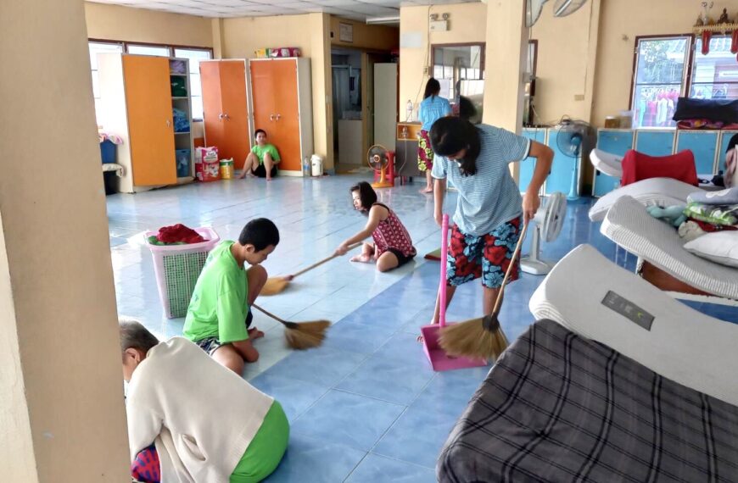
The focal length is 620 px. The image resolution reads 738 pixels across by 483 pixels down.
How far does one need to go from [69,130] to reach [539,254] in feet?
14.3

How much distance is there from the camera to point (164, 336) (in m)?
3.56

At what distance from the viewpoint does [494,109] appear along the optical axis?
5332mm

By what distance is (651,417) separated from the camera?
4.99 ft

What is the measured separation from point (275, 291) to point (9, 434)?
313cm

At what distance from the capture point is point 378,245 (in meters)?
4.91

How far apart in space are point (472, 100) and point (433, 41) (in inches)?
42.0

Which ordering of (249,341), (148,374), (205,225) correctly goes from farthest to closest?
1. (205,225)
2. (249,341)
3. (148,374)

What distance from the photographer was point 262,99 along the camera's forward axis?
1006cm

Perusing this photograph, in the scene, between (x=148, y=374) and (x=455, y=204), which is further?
(x=455, y=204)

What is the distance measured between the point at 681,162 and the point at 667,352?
11.9 ft

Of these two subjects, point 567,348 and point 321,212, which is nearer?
point 567,348

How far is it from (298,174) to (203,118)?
1.96 meters

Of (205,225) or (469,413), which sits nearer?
(469,413)

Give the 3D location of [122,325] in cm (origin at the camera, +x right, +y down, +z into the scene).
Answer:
(-83, 28, 207)

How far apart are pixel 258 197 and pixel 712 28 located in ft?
19.2

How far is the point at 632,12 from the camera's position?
302 inches

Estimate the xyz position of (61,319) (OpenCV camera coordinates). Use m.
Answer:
(-0.54, 0.14, 1.08)

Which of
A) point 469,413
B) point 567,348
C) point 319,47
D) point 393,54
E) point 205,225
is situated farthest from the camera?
point 393,54

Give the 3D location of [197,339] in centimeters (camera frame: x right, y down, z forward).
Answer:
(-87, 50, 313)

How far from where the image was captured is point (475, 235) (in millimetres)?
3113

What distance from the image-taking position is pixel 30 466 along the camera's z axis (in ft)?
3.48

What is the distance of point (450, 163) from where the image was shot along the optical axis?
305 centimetres
